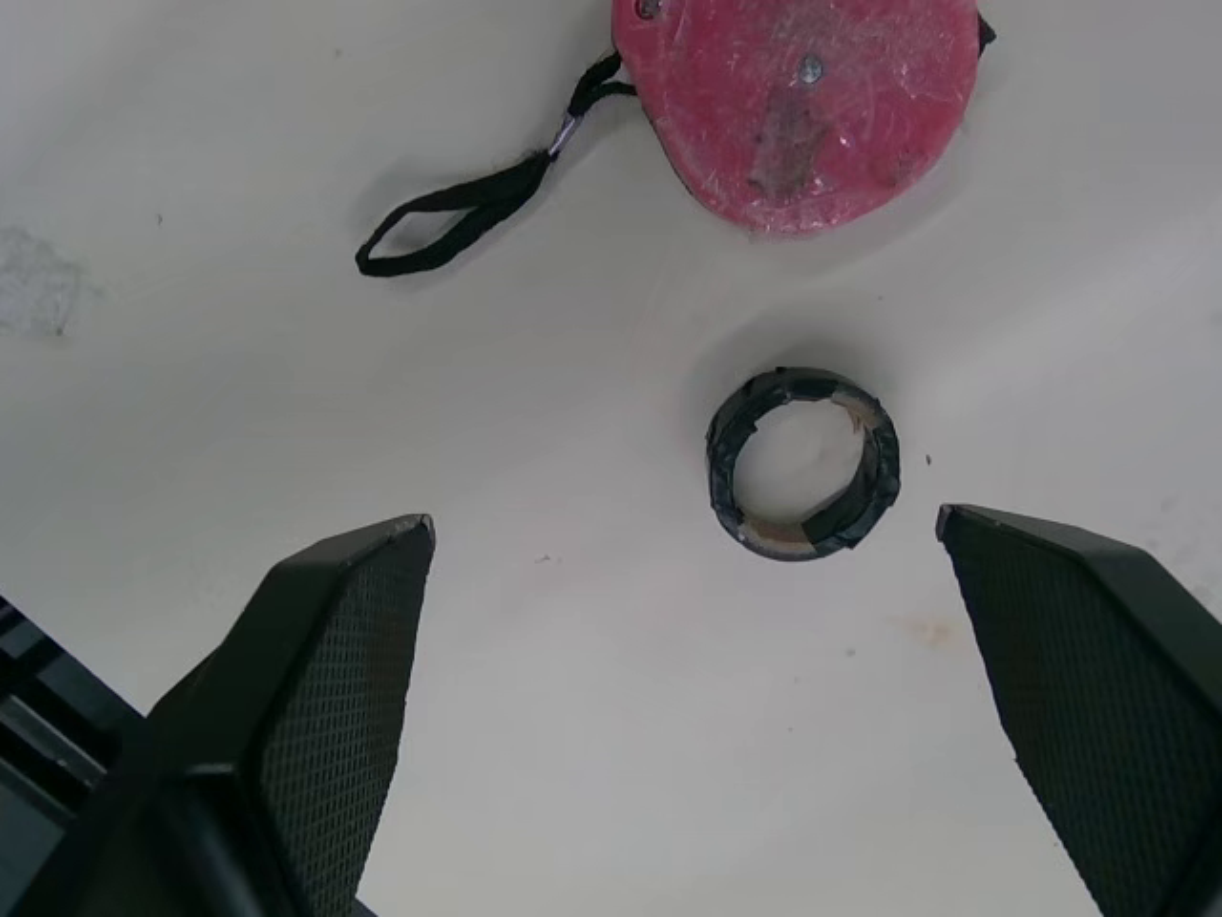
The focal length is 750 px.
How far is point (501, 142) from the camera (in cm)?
15.5
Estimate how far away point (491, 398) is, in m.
0.17
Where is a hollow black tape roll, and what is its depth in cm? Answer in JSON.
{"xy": [837, 526], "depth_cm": 17.0}
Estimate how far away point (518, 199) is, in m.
0.15
